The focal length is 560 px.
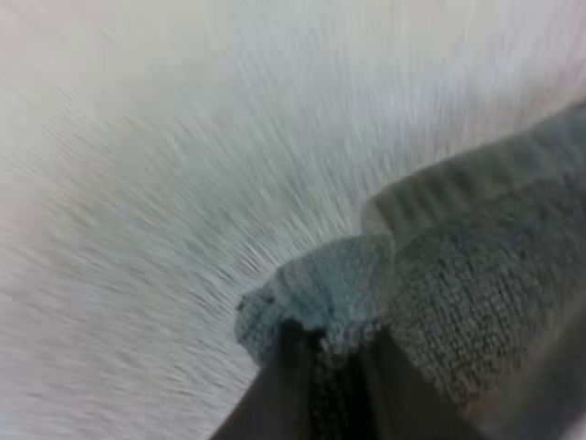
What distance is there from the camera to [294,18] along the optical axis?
232 mm

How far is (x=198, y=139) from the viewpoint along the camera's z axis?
0.765 feet

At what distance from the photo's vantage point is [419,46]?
0.760 feet

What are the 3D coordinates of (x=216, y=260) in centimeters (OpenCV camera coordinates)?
(-3.2, 1.7, 23.4)

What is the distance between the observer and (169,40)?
0.760 feet

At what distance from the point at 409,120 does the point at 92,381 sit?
16.8 cm

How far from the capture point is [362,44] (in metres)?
0.23

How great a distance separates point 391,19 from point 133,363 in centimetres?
17.6

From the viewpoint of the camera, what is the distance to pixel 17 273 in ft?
0.77

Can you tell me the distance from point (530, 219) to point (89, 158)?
0.571 feet

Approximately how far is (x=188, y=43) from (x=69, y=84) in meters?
0.05

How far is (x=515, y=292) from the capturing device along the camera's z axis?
0.20 meters

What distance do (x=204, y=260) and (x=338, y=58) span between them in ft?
0.33

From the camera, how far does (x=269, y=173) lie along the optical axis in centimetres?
23.3

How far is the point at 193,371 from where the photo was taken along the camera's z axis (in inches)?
9.17

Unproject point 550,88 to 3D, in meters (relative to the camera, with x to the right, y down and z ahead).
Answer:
(0.107, -0.055, 0.234)

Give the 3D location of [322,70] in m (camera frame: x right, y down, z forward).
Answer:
(0.012, -0.061, 0.232)

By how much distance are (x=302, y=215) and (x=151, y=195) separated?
0.205 ft
